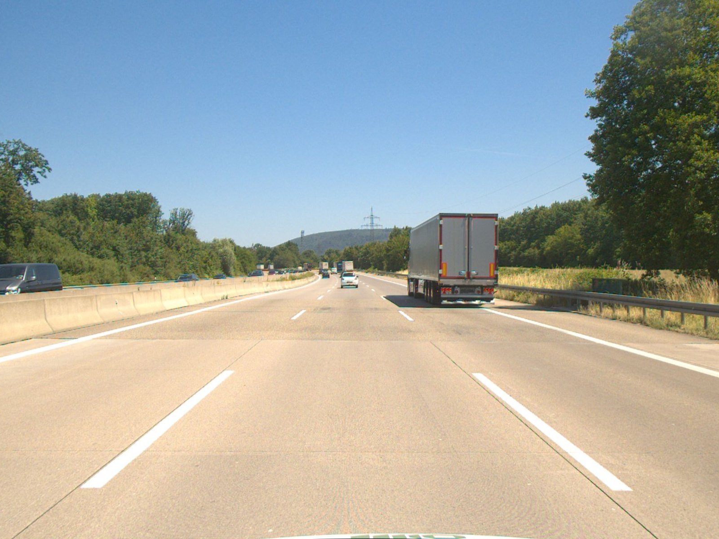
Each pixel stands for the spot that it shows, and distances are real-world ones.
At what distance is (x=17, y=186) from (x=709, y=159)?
7324 cm

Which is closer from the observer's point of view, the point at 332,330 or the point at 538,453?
the point at 538,453

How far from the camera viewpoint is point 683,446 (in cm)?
645

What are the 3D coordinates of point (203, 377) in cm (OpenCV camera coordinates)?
(-224, 148, 1047)

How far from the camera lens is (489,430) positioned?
280 inches

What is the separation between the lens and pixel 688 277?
96.7ft

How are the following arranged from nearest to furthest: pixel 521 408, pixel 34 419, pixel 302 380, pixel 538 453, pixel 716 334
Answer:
pixel 538 453 → pixel 34 419 → pixel 521 408 → pixel 302 380 → pixel 716 334

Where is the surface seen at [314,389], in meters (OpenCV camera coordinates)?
(-0.58, 1.49, 9.44)

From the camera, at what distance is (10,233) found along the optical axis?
77430 millimetres

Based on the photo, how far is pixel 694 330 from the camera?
61.4 ft

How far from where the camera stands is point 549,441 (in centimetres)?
662

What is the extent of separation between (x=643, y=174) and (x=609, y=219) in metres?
2.29

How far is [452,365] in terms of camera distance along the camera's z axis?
11.9 meters

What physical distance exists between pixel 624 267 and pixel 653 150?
10033 millimetres

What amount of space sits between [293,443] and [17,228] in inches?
3138

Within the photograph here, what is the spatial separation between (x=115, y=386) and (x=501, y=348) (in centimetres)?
788

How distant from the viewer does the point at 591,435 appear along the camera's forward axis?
6844mm

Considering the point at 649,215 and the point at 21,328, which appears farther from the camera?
the point at 649,215

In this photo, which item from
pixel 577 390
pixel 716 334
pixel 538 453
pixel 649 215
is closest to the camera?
pixel 538 453

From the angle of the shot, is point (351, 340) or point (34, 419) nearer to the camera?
point (34, 419)

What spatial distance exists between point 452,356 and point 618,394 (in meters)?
4.30

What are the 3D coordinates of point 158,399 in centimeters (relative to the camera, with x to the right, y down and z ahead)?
(-239, 147, 868)

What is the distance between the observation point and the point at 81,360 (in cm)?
1235
